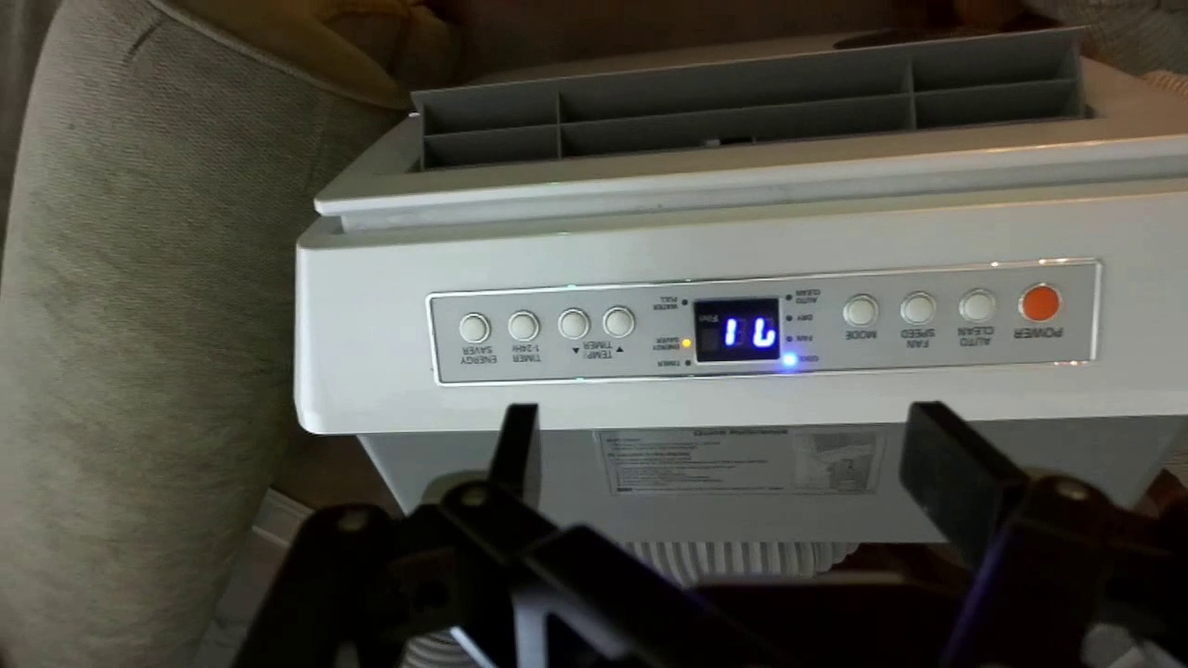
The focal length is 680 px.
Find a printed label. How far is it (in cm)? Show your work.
Position in the image: (731, 460)
Edges: (603, 460), (880, 460)
Apparent span = 880 - 603 = 277 px
True span: about 15.3 cm
Distance = focal length * true span / apparent span = 680 * 15.3 / 277 = 37.6 cm
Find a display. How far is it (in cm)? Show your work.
Position in the image: (736, 321)
Edges: (696, 332), (778, 328)
Apparent span = sqrt((778 - 696)^2 + (332 - 328)^2) = 82 px
True span: about 3.9 cm
Distance = focal length * true span / apparent span = 680 * 3.9 / 82 = 32.3 cm
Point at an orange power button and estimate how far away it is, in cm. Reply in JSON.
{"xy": [1041, 298], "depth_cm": 30.8}
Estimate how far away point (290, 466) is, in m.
1.447
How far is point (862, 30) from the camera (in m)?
0.953
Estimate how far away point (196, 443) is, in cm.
58.8
